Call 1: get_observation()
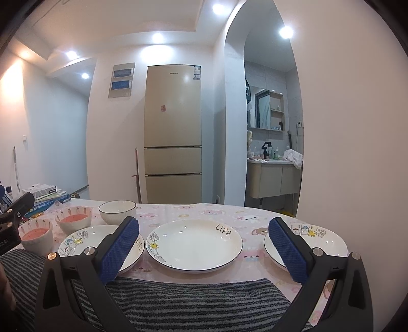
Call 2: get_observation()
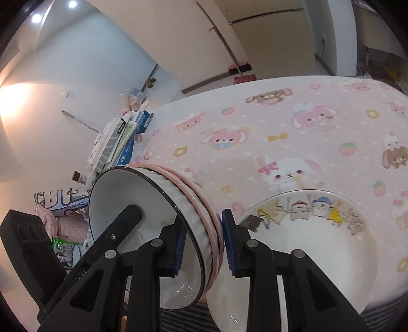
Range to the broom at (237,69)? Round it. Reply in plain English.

Roughly 117 centimetres from the viewpoint.

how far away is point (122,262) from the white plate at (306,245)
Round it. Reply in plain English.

I get 19 centimetres.

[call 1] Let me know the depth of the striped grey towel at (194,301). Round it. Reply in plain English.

It's about 14 centimetres away.

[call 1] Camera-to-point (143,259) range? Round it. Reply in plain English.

I'd estimate 27 centimetres.

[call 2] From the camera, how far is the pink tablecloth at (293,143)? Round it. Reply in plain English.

21 centimetres.

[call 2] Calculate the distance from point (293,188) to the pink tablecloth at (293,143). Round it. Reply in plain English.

~7 centimetres

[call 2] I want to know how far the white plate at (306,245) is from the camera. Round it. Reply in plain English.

It's about 14 centimetres away.

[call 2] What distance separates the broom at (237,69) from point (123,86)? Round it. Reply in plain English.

Roughly 214 centimetres in a straight line.

